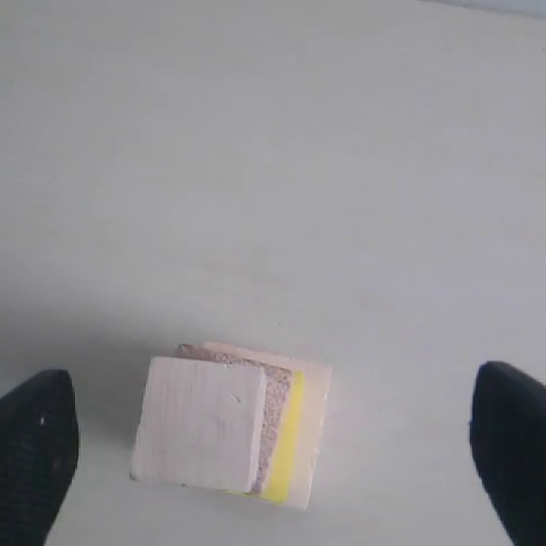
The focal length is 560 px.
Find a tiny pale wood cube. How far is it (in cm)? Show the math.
Position in the image: (199, 429)
Edges: (192, 485), (206, 362)
Span in the image = sqrt((206 - 192)^2 + (485 - 362)^2) = 124 px
Physical span ≈ 3.9 cm
Depth = focal length * physical span / span in the image = 560 * 3.9 / 124 = 17.6 cm
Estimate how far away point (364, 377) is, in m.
0.411
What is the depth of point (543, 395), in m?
0.101
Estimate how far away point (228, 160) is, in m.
0.471
